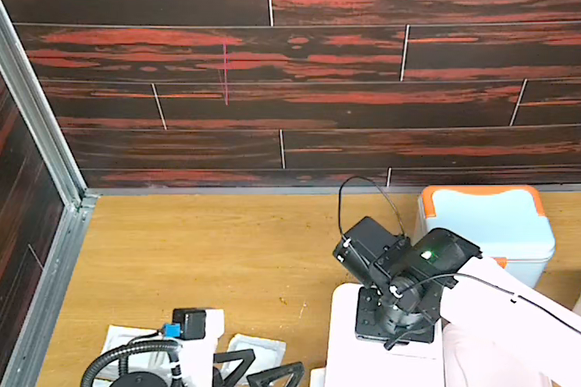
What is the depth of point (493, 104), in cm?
107.9
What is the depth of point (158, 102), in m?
1.073
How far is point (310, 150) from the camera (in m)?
1.167
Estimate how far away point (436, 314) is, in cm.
57.5
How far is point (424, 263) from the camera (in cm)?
56.6
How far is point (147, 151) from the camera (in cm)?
115.2
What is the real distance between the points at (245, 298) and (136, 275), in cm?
22.6
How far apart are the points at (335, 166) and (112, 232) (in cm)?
48.0
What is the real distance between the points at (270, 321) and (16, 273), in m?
0.477
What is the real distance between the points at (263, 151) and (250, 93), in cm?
15.2
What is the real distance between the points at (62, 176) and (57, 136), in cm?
10.4
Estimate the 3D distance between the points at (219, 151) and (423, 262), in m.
0.704
